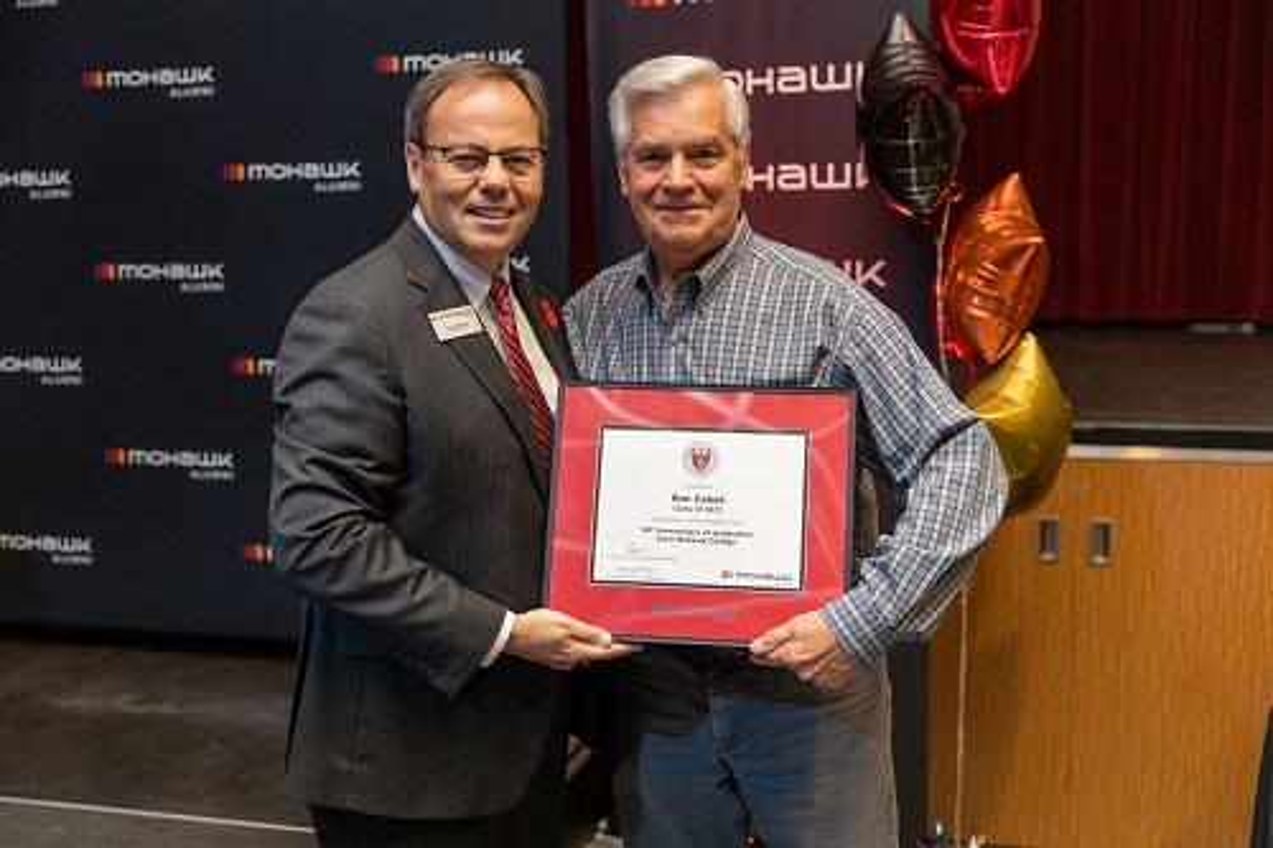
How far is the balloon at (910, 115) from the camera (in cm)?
246.9
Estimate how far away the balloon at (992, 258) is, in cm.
254.3
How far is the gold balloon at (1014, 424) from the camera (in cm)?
247.1
